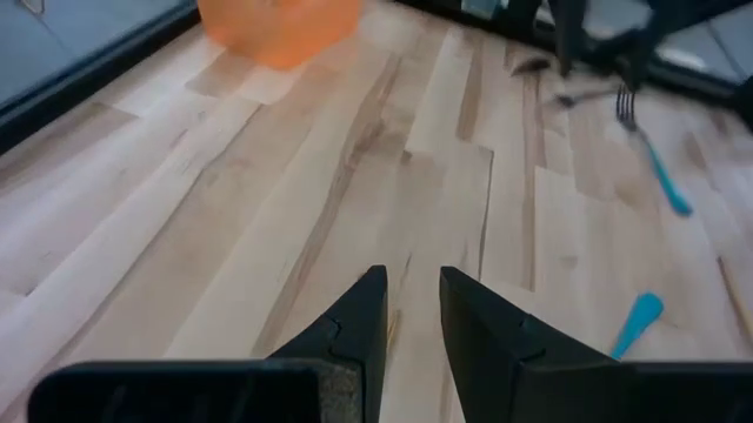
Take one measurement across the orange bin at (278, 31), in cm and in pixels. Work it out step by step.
Physical span ≈ 16.0 cm
Edge pixels: (208, 34), (347, 34)
Apparent span = 347 - 208 = 139 px
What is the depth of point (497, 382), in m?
0.065
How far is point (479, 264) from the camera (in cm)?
29.4
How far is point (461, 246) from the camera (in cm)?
30.3
